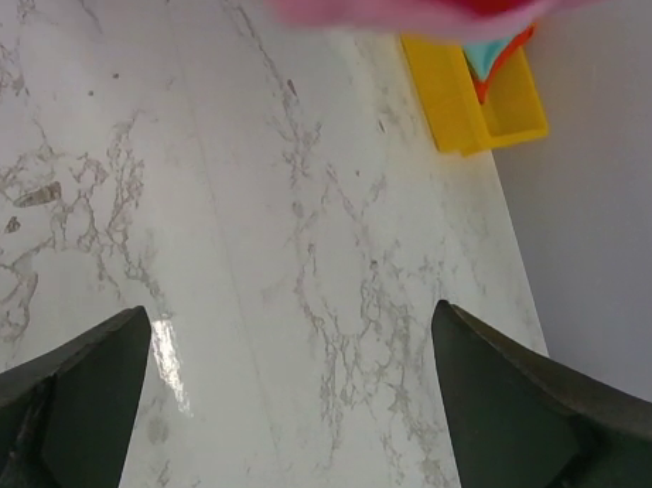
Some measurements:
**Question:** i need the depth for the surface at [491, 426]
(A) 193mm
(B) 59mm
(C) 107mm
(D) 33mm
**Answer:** C

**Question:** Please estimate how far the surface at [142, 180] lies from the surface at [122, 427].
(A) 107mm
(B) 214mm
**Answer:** B

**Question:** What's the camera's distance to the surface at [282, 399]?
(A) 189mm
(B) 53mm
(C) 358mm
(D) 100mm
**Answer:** C

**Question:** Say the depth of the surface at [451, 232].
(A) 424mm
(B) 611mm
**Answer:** B

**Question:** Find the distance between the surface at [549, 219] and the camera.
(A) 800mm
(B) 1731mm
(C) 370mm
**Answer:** A

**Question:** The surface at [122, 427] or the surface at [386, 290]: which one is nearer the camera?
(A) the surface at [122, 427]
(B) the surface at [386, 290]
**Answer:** A

